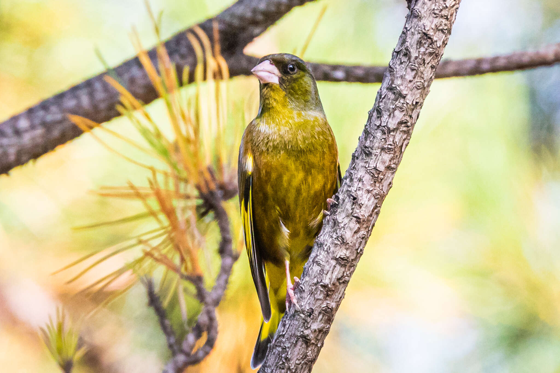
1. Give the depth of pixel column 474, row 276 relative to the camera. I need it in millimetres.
The depth is 343 millimetres.
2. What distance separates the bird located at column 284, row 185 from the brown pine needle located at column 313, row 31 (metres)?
It comes to 0.090 metres.
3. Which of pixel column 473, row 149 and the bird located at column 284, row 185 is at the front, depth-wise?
Pretty sure it's the bird located at column 284, row 185.
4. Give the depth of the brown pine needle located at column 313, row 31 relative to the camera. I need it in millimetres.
I'd estimate 312 millimetres.
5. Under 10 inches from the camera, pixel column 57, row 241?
no
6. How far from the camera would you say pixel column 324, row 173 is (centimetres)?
Its depth is about 27.4 centimetres.
